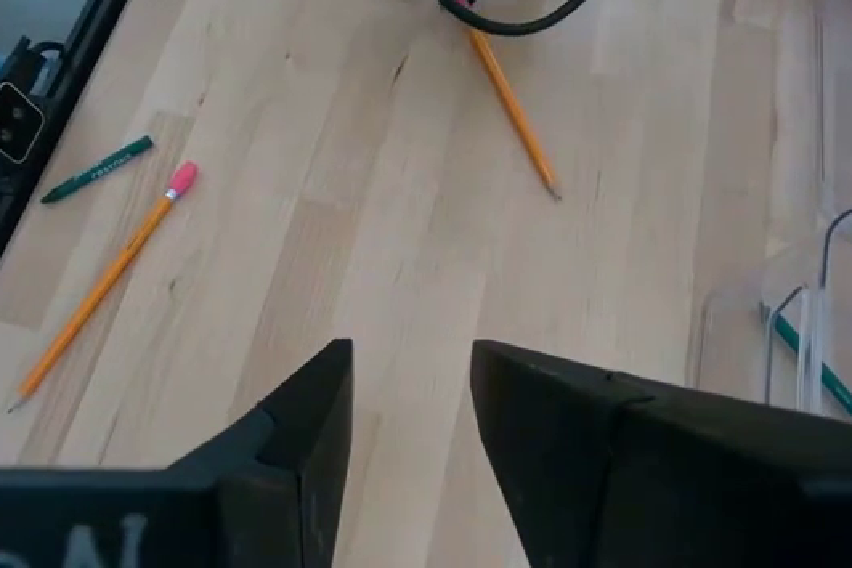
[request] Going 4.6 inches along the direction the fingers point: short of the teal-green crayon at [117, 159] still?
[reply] yes
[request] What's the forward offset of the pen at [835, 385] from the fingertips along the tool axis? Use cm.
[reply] 19.3 centimeters
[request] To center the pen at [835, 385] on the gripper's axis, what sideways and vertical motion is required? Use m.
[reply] 0.298 meters right, then 0.127 meters down
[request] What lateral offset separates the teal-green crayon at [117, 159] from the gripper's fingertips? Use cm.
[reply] 18.6 centimeters left
